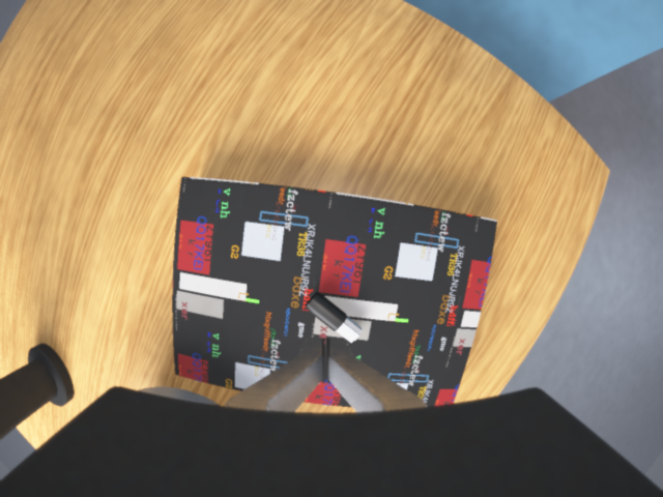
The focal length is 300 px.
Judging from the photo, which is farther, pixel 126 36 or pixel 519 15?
pixel 519 15

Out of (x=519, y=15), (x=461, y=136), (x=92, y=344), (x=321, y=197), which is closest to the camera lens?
(x=321, y=197)

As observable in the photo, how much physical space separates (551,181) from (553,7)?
31.3 cm

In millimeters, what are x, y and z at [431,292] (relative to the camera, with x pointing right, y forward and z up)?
(73, 207, -32)

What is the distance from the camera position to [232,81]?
21.9 cm

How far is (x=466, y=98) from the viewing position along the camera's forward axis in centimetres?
22.0

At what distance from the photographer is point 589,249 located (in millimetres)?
942

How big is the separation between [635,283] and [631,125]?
83.7cm

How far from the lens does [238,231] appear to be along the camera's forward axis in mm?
203

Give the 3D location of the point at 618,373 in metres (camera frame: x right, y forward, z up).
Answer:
(1.667, 1.015, -0.724)

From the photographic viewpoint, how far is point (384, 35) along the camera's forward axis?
0.704 feet

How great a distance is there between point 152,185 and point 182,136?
52 millimetres

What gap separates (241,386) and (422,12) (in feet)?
1.231

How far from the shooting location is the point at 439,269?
205mm

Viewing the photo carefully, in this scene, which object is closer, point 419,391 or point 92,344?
point 419,391

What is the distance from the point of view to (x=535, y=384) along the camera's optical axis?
100.4 cm

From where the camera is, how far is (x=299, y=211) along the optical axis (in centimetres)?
20.1

